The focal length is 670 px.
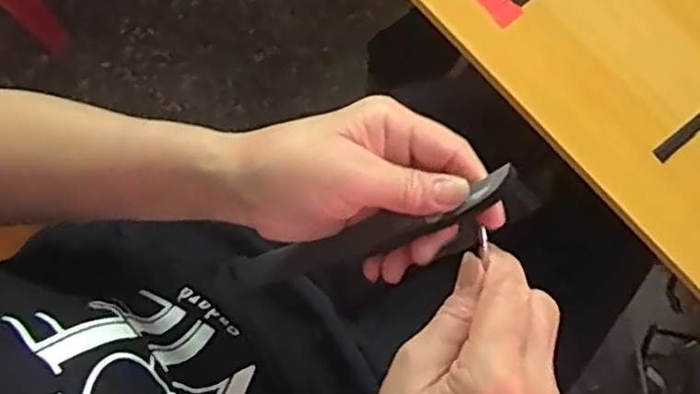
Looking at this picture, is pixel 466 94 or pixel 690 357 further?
pixel 690 357

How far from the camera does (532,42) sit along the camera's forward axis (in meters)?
0.456

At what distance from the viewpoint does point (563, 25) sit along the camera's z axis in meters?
0.457

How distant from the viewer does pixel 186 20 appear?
41.75 inches

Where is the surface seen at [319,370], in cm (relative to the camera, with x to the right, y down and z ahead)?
(-2.4, 13.4, 52.0)

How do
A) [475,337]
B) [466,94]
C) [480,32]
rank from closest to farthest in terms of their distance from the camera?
[475,337], [480,32], [466,94]

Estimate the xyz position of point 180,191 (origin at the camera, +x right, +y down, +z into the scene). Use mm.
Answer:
(-86, -3, 342)

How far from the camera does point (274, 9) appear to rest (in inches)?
41.84

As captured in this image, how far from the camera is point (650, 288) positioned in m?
0.974

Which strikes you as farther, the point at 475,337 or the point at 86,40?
the point at 86,40

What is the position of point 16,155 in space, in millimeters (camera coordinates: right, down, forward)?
(-181, -23, 363)

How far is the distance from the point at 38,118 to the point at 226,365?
0.181 m

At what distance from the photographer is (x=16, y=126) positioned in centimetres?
36.8

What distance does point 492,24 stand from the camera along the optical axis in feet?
1.491

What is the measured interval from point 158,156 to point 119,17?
81.9 centimetres

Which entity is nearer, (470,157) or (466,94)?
(470,157)

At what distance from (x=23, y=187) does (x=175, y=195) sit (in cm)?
9.7

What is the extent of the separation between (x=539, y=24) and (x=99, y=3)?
83.2cm

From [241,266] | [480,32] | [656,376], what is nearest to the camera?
[241,266]

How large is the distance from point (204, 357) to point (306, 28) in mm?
739

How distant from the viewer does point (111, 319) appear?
353mm

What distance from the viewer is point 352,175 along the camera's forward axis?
0.309 m
